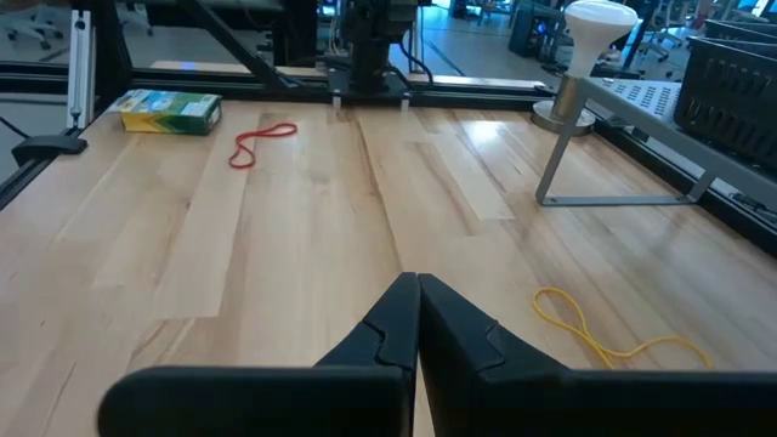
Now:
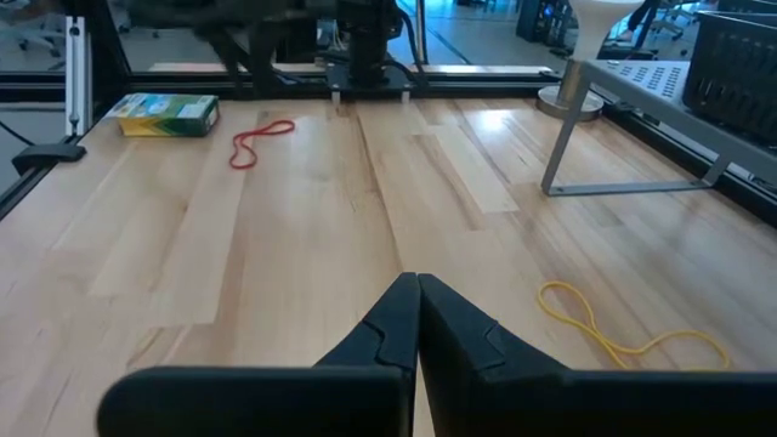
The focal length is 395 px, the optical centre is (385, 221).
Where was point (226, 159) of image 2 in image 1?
[227, 158]
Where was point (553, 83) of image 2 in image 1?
[547, 97]
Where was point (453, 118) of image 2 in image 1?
[451, 127]
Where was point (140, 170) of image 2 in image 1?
[142, 165]
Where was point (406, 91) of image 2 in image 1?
[405, 99]
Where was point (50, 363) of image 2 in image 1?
[54, 352]
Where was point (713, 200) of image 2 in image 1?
[696, 215]
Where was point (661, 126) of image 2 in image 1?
[649, 144]
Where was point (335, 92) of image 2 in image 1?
[336, 97]
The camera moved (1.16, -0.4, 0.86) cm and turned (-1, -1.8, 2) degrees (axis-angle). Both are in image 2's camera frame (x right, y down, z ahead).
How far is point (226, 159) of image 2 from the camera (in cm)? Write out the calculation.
Same point in image 1: (227, 158)
Lens distortion: small
Without the rotation = (227, 158) rotated by (1, 1.8, -2) degrees = (239, 157)
Parallax in x = 239 - 226 = 13 px
Pixels from centre = 239 - 385 = -146 px
Depth = (focal length × move right - pixels from centre × move ahead) / parallax = (395 × 1.16 - (-146) × 0.86) / 13 = (458.2 - (-125.56)) / 13 = 583.76 / 13 = 44.9 cm
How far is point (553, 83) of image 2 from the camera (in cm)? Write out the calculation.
Same point in image 1: (547, 97)
Lens distortion: small
Without the rotation = (547, 97) rotated by (1, 1.8, -2) degrees = (558, 82)
Parallax in x = 558 - 553 = 5 px, too small to triangulate
Depth ≈ 67.8 cm
